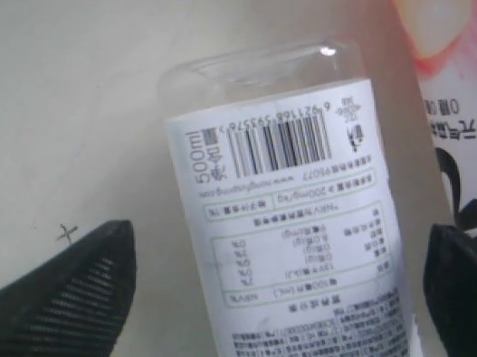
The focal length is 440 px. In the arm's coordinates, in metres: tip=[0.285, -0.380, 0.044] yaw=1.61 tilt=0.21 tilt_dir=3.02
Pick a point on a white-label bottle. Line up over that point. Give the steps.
White-label bottle: at (301, 239)
Spot straight below the gripper: (287, 254)
Gap right in the image ≈ 0.003 m
Gap up in the image ≈ 0.005 m
Image right, in the arm's axes = (cos(yaw), sin(yaw)) = (cos(1.61), sin(1.61)) = (-0.039, 0.999)
Image up, in the arm's axes = (-sin(yaw), cos(yaw)) = (-0.999, -0.039)
Move = gap right * image right + gap up * image up = 0.003 * (-0.039, 0.999) + 0.005 * (-0.999, -0.039) = (-0.005, 0.003) m
Goal = tip + move = (0.285, -0.380) + (-0.005, 0.003) = (0.280, -0.377) m
Distance to move = sqrt((-0.005)^2 + 0.003^2) = 0.006 m
Lined up before the move (within 0.02 m)? 0.006 < 0.02, so yes
